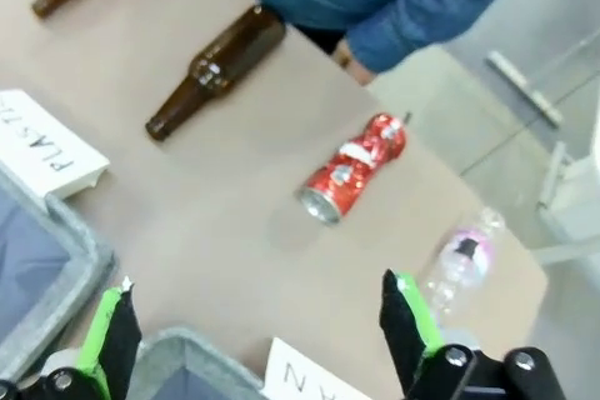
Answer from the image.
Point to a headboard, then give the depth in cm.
I don't see any headboard in this image.
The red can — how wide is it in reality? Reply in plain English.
4.5 centimetres or so.
